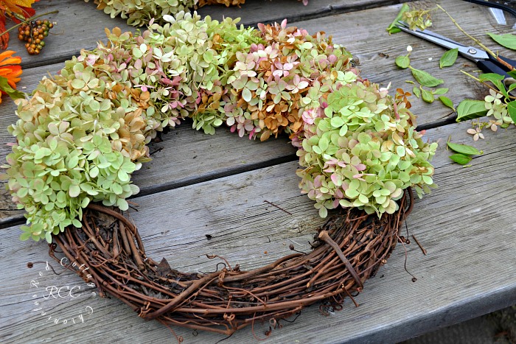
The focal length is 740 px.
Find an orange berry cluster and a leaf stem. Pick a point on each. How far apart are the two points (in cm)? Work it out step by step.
Orange berry cluster: pixel (35, 34), depth ≈ 93.1 cm
Leaf stem: pixel (477, 40), depth ≈ 97.0 cm
Gap across the image ≈ 56.8 cm
Depth gap = 97.0 - 93.1 = 3.9 cm
Distance = √(gap across the image² + depth gap²) = √(56.8² + 3.9²) = 56.9 cm
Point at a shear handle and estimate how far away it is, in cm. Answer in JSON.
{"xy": [492, 68], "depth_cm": 93.7}
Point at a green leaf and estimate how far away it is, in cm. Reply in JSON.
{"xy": [425, 78], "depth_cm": 93.0}
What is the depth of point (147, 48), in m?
0.821
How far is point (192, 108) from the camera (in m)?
0.854
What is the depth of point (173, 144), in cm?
86.0
